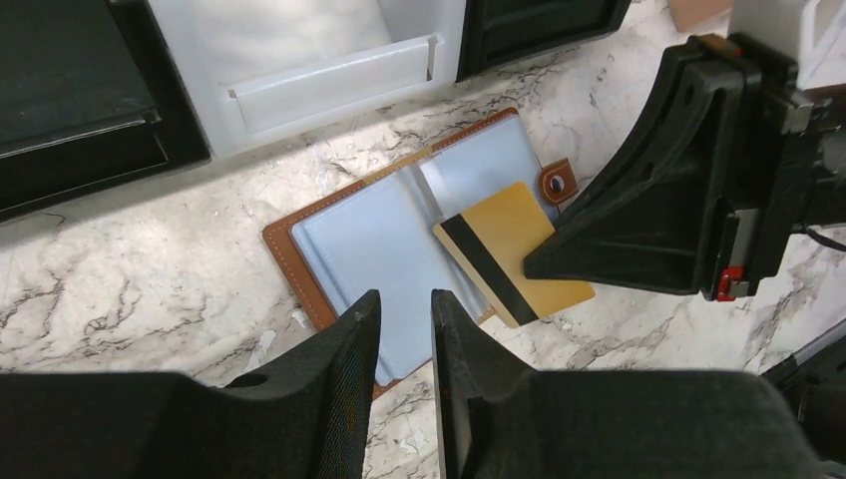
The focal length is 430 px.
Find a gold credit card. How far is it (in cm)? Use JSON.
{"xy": [489, 237], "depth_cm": 22.6}
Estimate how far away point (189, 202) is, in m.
0.20
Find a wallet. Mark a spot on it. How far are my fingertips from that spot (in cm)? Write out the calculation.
Where the fingertips would meet: at (405, 298), depth ~ 14.9 cm
Wallet: at (356, 244), depth ~ 21.7 cm
Forward = object depth - fingertip depth = 21.7 - 14.9 = 6.8 cm
Right of the fingertips ~ -2.8 cm
Down from the fingertips ~ -1.8 cm
Straight-line distance = sqrt(forward**2 + right**2 + down**2) = sqrt(6.8**2 + (-2.8)**2 + (-1.8)**2) = 7.6 cm
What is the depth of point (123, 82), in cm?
18.7
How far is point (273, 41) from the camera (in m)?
0.21
